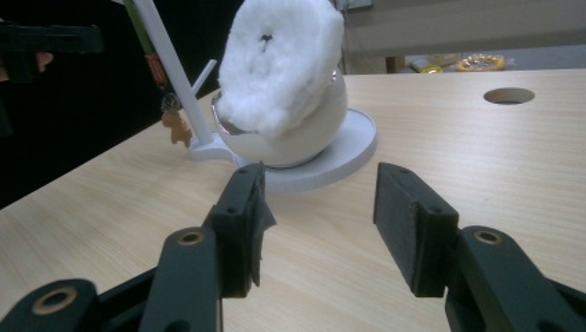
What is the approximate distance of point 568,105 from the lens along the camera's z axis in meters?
0.306

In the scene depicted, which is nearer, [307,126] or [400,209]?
[400,209]

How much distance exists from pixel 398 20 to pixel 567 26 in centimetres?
66.4

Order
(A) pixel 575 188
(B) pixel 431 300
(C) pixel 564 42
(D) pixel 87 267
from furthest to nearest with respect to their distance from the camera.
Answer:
(C) pixel 564 42, (D) pixel 87 267, (A) pixel 575 188, (B) pixel 431 300

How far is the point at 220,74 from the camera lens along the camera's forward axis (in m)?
0.307

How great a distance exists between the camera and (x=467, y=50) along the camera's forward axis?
1.432 metres

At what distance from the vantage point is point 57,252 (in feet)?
0.996

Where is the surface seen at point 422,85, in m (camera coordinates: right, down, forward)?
(0.188, -0.117, 0.435)

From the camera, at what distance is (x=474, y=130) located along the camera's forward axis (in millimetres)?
308

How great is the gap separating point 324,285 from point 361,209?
7.7 cm

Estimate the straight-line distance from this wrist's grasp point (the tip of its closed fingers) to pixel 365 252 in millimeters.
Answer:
125

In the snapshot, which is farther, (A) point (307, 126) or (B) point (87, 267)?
(B) point (87, 267)

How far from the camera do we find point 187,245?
0.213 feet

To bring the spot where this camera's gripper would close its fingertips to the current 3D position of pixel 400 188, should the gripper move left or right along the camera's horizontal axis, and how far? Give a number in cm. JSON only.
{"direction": "right", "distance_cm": 2.1}

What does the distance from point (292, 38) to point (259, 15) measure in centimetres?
5.2

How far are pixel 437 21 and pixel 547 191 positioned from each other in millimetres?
1471

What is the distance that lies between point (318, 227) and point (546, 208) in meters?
0.163

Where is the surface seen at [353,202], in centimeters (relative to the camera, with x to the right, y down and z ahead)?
(5.3, 3.2, 26.2)

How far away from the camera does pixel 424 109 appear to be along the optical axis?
0.371 m

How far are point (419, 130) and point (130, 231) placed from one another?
0.325m

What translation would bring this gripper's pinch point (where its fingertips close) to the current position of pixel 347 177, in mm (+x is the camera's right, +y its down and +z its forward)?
(45, 5, 181)

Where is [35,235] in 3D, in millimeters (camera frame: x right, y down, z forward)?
(-294, 80, 340)

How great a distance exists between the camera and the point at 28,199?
1.400 feet

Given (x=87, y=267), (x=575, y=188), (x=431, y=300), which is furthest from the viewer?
(x=87, y=267)

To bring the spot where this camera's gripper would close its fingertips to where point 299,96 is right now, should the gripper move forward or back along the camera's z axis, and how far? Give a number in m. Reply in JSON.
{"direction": "forward", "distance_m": 0.109}

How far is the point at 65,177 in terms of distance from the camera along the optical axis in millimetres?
462

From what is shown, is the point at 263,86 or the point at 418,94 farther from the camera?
the point at 418,94
